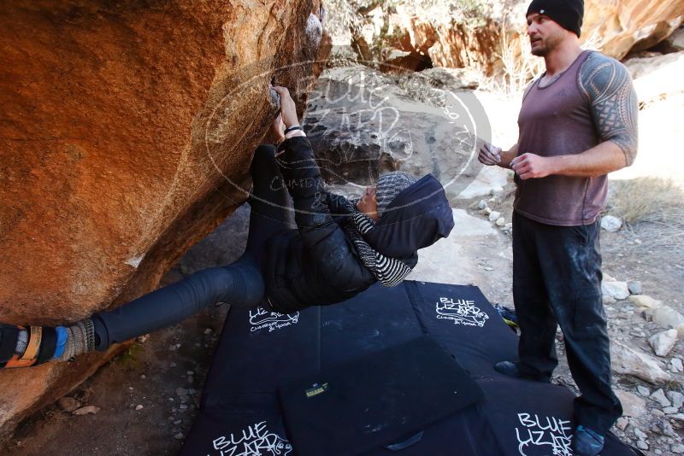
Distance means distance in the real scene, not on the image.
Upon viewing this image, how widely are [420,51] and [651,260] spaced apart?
5188mm

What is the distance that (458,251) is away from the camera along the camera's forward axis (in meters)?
3.78

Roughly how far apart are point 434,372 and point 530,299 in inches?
22.8

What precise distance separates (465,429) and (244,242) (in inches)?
82.4

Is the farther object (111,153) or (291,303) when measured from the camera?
(291,303)

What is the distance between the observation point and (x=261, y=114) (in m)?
1.77

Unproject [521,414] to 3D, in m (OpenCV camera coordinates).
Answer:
(0.81, 0.84, 1.93)

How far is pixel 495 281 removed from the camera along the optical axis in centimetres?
342

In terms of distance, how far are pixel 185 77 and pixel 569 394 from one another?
2141mm

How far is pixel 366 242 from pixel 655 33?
9277mm

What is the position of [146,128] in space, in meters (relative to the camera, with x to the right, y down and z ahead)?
(-0.62, -0.31, 1.35)

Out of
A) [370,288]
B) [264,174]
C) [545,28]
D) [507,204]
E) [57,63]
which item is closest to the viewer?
[57,63]

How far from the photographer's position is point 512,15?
7102 millimetres

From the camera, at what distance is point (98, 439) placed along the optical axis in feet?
6.07

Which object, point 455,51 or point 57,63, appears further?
point 455,51

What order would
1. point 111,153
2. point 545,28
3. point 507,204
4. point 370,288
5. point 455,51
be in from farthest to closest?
point 455,51 > point 507,204 > point 370,288 > point 545,28 > point 111,153

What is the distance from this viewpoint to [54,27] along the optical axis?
43.6 inches

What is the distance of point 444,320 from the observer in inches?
105

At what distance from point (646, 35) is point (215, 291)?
9230mm

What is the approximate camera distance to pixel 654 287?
10.1 feet

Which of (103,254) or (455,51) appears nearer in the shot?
(103,254)

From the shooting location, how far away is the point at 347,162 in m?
3.43

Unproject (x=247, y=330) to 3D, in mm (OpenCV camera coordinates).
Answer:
(-541, 585, 2453)
